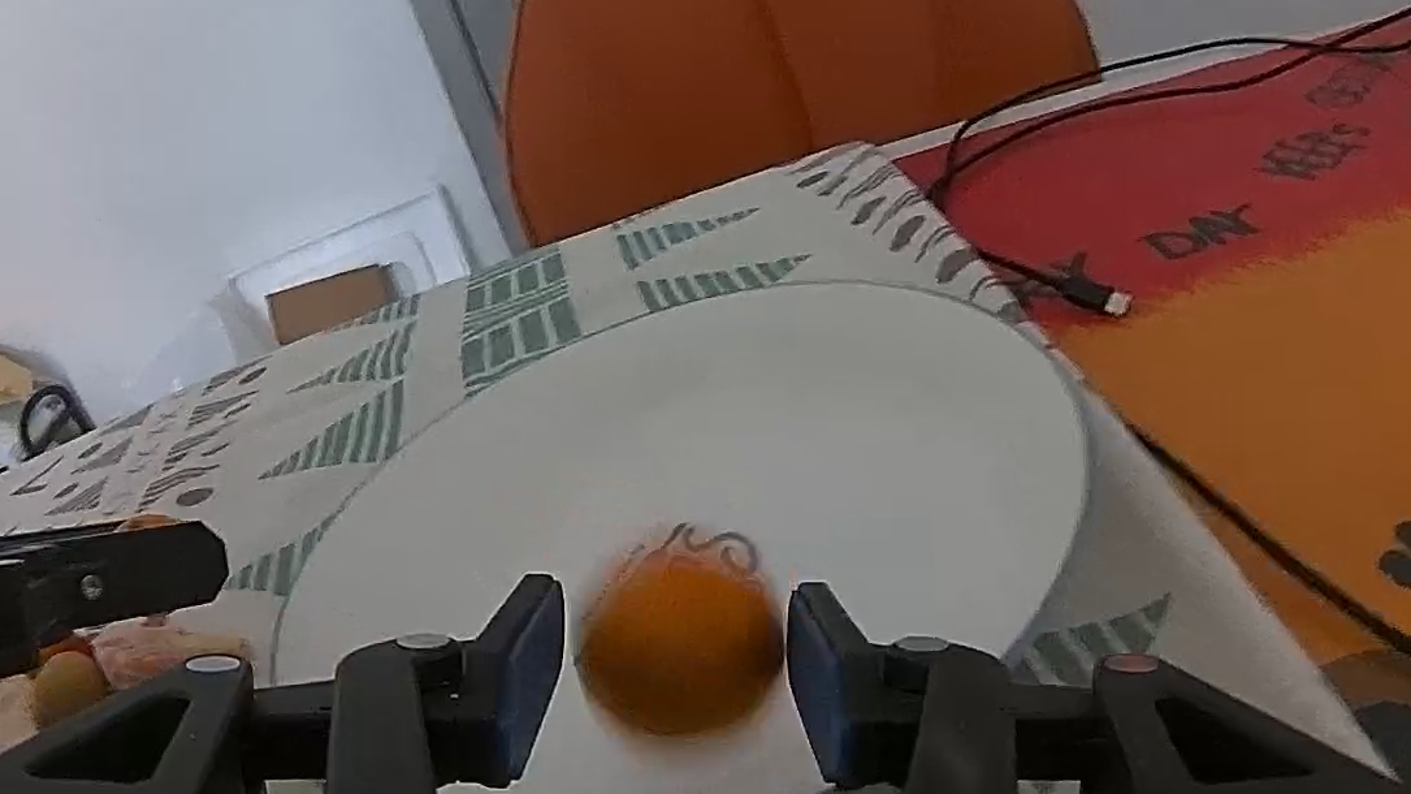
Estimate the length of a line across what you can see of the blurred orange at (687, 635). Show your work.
Physical span ≈ 2.8 cm
Opposite edges: (584, 688), (771, 594)
Span in the image = √((771 − 584)² + (688 − 594)²) = 209 px
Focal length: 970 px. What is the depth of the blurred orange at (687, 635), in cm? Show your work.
Distance = focal length × physical span ÷ span in the image = 970 × 2.8 ÷ 209 = 13.0 cm
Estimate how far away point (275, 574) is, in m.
0.325
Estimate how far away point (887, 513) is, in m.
0.240
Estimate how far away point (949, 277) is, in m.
0.326
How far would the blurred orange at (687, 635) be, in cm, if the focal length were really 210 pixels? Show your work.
Distance = focal length × physical span ÷ span in the image = 210 × 2.8 ÷ 209 = 2.8 cm
